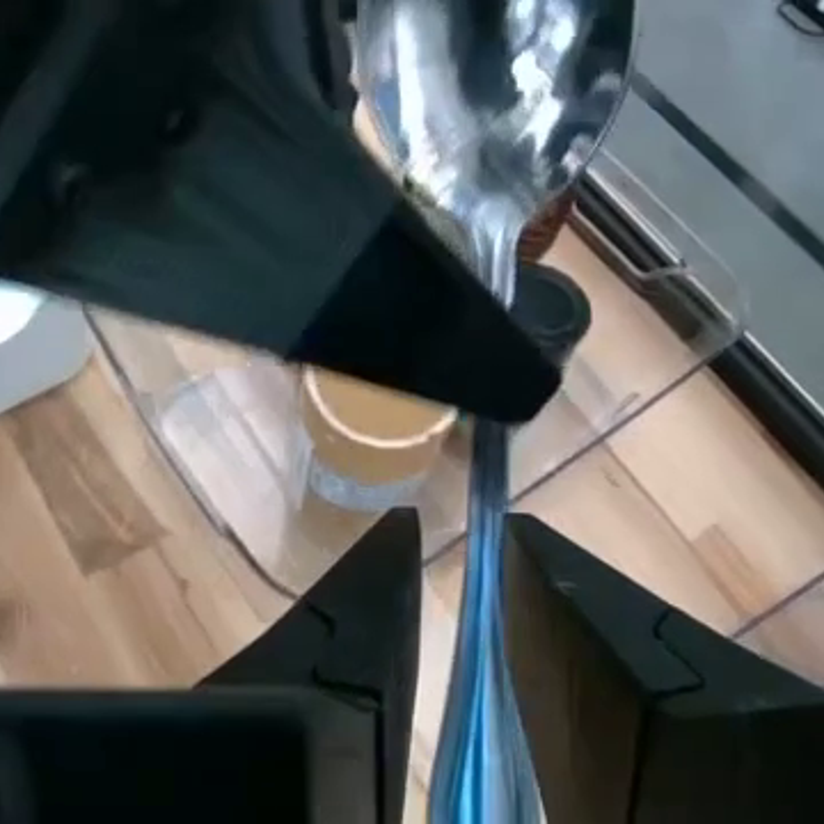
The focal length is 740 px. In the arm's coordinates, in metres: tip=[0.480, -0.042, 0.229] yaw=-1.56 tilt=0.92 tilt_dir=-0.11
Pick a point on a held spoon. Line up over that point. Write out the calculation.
Held spoon: pixel (488, 92)
Spot straight below the gripper: (329, 751)
Error right in the image ≈ -0.001 m
Error up in the image ≈ 0.061 m
Image right, in the arm's axes = (cos(yaw), sin(yaw)) = (cos(-1.56), sin(-1.56)) = (0.011, -1.000)
Image up, in the arm's axes = (-sin(yaw), cos(yaw)) = (1.000, 0.011)
Move = error right * image right + error up * image up = -0.001 * (0.011, -1.000) + 0.061 * (1.000, 0.011) = (0.061, 0.002) m
Goal = tip + move = (0.480, -0.042) + (0.061, 0.002) = (0.541, -0.040) m
Distance to move = sqrt(0.061^2 + 0.002^2) = 0.061 m
Lined up before the move (within 0.02 m)? 0.061 >= 0.02, so no
